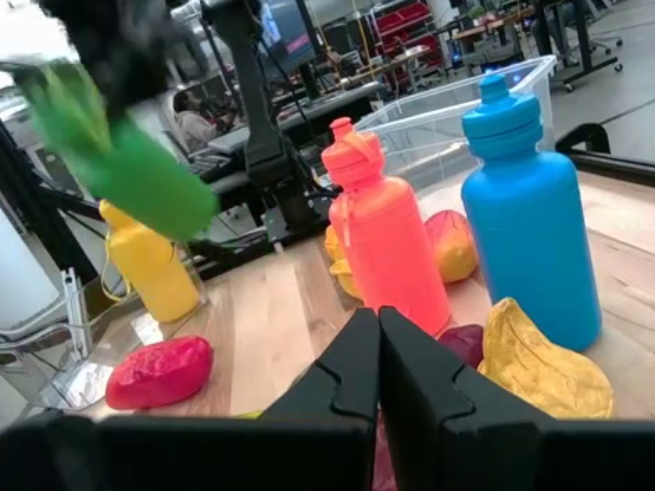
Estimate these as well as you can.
Is the point at x=53, y=217 more distant from the camera than 50 in?
No.
Is the point at x=297, y=117 more distant from the camera than 70 in?
No.
Is the point at x=25, y=286 more distant from the camera than 370 in?
No.
Is the point at x=93, y=239 more distant from the camera than 10 in?
Yes.
Is the point at x=421, y=99 more distant from the camera than 20 in?
Yes.
Is the point at x=85, y=326 more distant from the camera than 65 in?
No.
Need depth of the point at x=614, y=178 from the camera. (Unit: inches) Number only.
21.2
For the log: distance between the point at x=421, y=99 and the point at x=85, y=326? (Unit: inches) Number only.
24.1
